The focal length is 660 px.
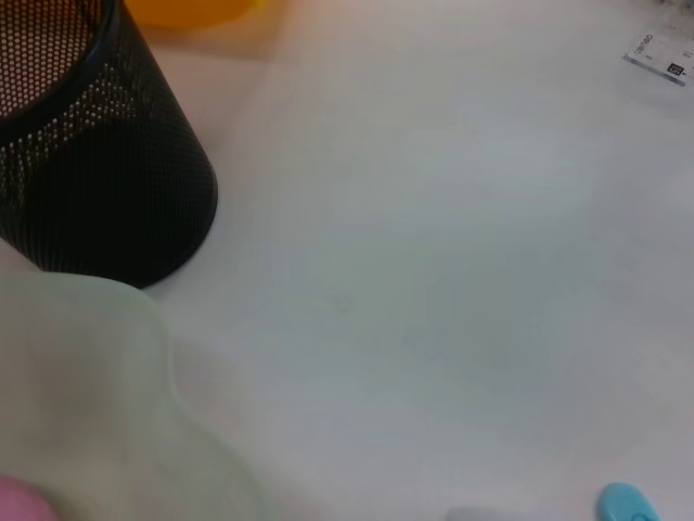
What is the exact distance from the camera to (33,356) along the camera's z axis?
21.5cm

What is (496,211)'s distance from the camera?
25.1cm

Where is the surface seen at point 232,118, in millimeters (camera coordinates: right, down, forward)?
(-46, -62, 285)

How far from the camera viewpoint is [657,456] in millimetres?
210

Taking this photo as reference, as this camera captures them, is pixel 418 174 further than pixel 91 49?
Yes

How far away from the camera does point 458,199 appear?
0.255 meters

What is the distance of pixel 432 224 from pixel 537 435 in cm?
8.5

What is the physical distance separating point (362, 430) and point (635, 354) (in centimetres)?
9.5

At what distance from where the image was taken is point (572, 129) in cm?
26.2

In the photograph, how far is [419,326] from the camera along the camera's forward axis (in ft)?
0.777

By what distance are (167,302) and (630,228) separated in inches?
6.84

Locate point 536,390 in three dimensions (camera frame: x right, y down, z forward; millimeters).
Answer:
(66, 43, 223)

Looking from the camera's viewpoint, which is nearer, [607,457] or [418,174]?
[607,457]

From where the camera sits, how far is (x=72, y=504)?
222 millimetres

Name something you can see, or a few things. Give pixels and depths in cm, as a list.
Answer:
- pen holder [88, 163]: 19.5 cm

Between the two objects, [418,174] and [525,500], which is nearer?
[525,500]

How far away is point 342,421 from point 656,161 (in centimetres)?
15.3

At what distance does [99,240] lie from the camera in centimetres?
22.3
